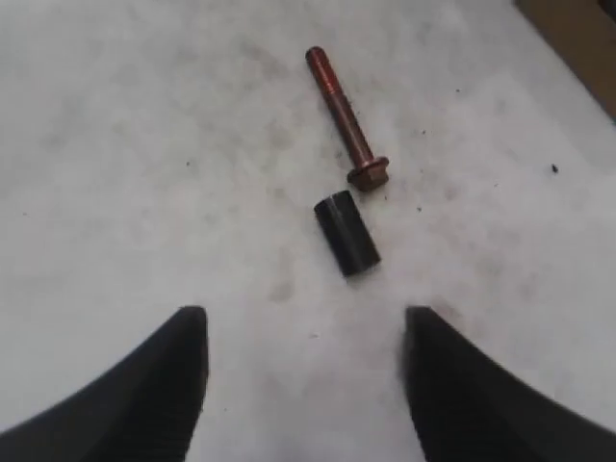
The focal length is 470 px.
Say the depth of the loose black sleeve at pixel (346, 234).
The camera is 0.212 metres from the loose black sleeve at pixel (346, 234).

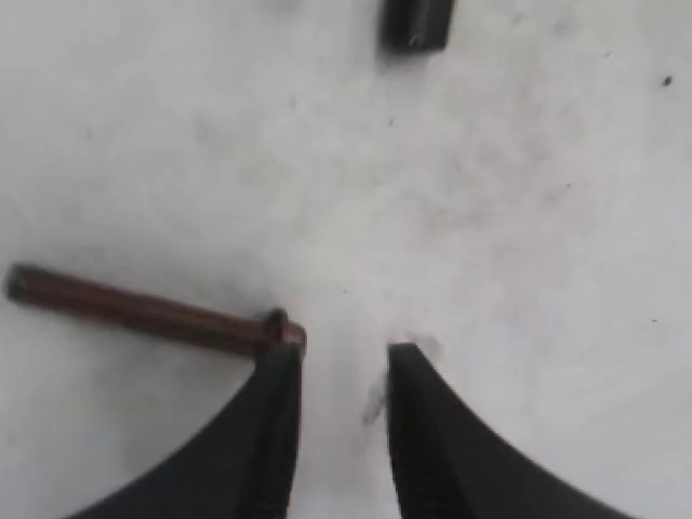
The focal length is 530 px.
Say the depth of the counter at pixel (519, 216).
The camera is 0.192 metres from the counter at pixel (519, 216).

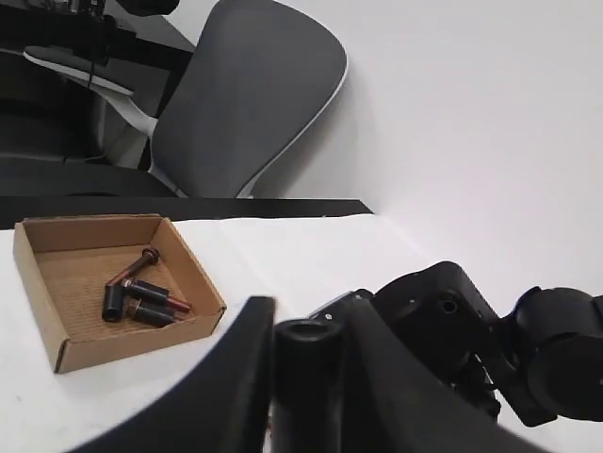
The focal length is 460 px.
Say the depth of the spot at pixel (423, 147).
The camera is 0.870 metres from the spot at pixel (423, 147).

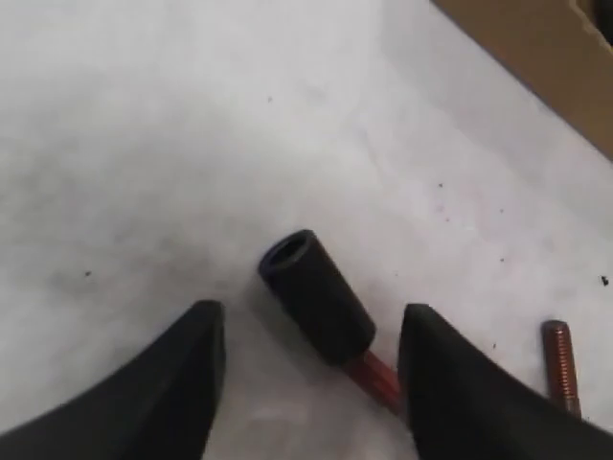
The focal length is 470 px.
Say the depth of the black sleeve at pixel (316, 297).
The camera is 0.118 metres from the black sleeve at pixel (316, 297).

